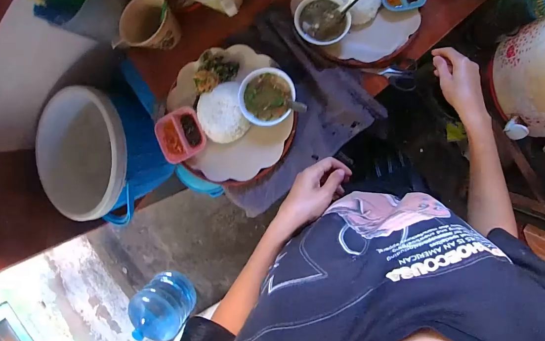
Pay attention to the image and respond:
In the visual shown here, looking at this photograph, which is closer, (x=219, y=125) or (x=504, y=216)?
(x=504, y=216)

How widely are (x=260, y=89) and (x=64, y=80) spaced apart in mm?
536

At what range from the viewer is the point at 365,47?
47.5 centimetres

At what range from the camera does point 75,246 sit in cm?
138.3

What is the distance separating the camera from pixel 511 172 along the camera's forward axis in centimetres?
62.6

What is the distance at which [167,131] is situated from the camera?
1.739 ft

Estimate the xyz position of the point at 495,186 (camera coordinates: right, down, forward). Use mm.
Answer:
(303, 28, 335)

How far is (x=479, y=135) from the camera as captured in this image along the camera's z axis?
13.29 inches

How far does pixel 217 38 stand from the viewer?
21.65 inches

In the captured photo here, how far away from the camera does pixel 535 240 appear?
682 millimetres

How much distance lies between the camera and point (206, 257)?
4.942ft

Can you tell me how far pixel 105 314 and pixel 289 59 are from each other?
156.0 centimetres

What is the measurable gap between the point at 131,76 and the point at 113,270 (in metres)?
1.382

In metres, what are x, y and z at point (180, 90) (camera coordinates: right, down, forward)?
(-0.170, -0.142, 0.528)

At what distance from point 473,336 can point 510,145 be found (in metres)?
0.640

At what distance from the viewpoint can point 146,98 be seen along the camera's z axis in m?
0.587

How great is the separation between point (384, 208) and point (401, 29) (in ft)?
1.039

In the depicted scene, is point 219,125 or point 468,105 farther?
point 219,125

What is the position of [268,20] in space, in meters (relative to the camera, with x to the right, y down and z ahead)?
(-0.014, -0.275, 0.513)

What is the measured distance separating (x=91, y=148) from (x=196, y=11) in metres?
0.422

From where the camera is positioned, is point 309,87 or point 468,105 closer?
point 468,105
